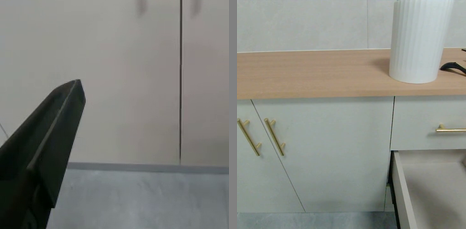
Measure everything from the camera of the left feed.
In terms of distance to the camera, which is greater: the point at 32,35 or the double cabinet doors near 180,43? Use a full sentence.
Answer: Depth comparison of the point at 32,35 and the double cabinet doors near 180,43: the farther is the point at 32,35.
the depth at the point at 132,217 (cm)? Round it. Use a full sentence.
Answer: The point at 132,217 appears at a camera distance of 70 centimetres.
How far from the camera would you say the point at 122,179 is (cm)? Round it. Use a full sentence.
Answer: The estimated depth of the point at 122,179 from the camera is 76 centimetres.
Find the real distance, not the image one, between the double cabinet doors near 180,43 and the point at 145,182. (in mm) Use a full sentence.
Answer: From the double cabinet doors near 180,43 to the point at 145,182 it is 418 millimetres.
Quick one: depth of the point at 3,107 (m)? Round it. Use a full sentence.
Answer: Along the camera's viewing axis, the point at 3,107 is 0.63 metres out.
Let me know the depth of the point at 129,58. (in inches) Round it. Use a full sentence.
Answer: Relative to the camera, the point at 129,58 sits at a depth of 18 inches.
